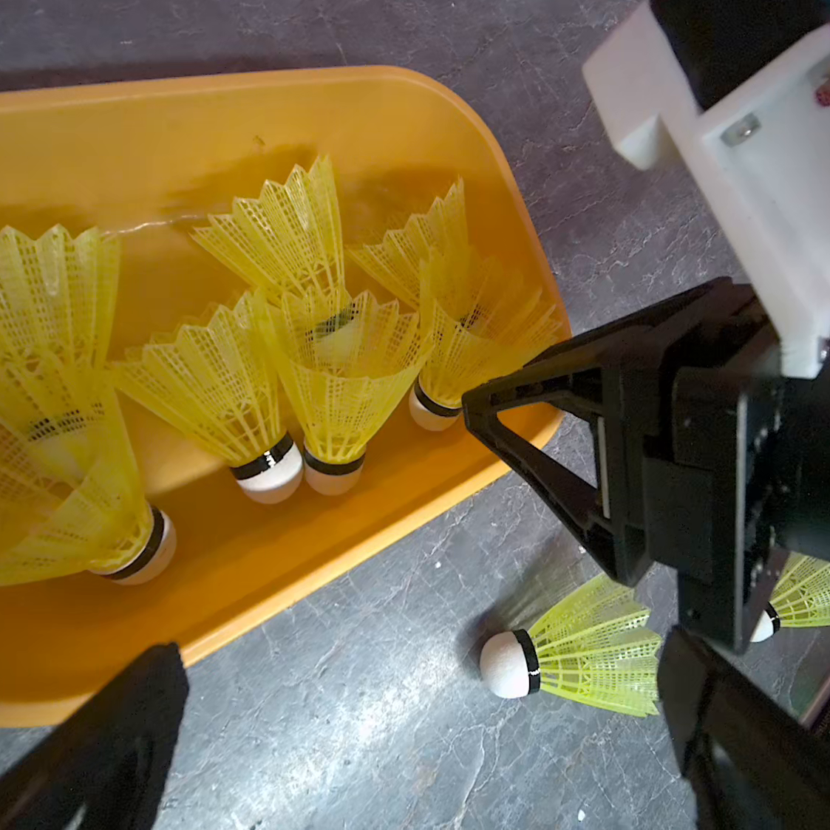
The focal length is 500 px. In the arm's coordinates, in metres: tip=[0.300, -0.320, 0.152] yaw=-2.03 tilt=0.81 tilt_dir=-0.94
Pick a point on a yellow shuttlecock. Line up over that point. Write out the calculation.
Yellow shuttlecock: at (349, 354)
Going straight down, the gripper lands at: (321, 601)
Offset right in the image ≈ 0.017 m
Offset up in the image ≈ 0.089 m
Image right, in the arm's axes = (cos(yaw), sin(yaw)) = (cos(-2.03), sin(-2.03)) = (-0.443, -0.896)
Image up, in the arm's axes = (-sin(yaw), cos(yaw)) = (0.896, -0.443)
Move = offset right × image right + offset up × image up = 0.017 × (-0.443, -0.896) + 0.089 × (0.896, -0.443) = (0.072, -0.055) m
Target = tip + move = (0.300, -0.320) + (0.072, -0.055) = (0.372, -0.375) m
Distance to move = √(0.072² + (-0.055)²) = 0.091 m
Lined up before the move (within 0.02 m)? 0.091 ≥ 0.02, so no
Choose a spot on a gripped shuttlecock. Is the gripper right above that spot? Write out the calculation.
Gripped shuttlecock: at (585, 655)
Going straight down, the gripper lands at: (321, 601)
Offset right in the image ≈ 0.136 m
Offset up in the image ≈ -0.035 m
Image right, in the arm's axes = (cos(yaw), sin(yaw)) = (cos(-2.03), sin(-2.03)) = (-0.443, -0.896)
Image up, in the arm's axes = (-sin(yaw), cos(yaw)) = (0.896, -0.443)
Move = offset right × image right + offset up × image up = 0.136 × (-0.443, -0.896) + (-0.035) × (0.896, -0.443) = (-0.092, -0.106) m
Target = tip + move = (0.300, -0.320) + (-0.092, -0.106) = (0.208, -0.426) m
Distance to move = √((-0.092)² + (-0.106)²) = 0.140 m
Lined up (within 0.02 m)? 0.140 ≥ 0.02, so no
